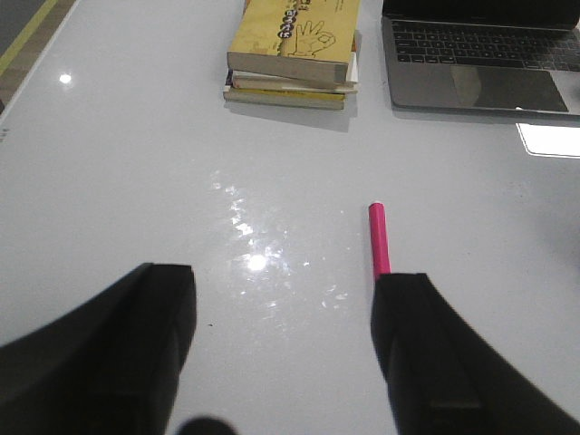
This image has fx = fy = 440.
In camera coordinates, point (235, 285) has a depth of 41.0 centimetres.
The distance from the camera to point (551, 251) is 44.5 centimetres.
Point (521, 378) sits 7.7 centimetres from the camera.
The picture puts point (304, 231) at a depth of 45.0 centimetres.
The camera sees point (462, 26) at a depth of 67.8 centimetres.
A string stretched from point (235, 285) to point (551, 251) would measure 31.3 centimetres.
From the lens, point (46, 263) is about 41.8 centimetres away.
The camera sees point (457, 239) at a depth of 44.9 centimetres.
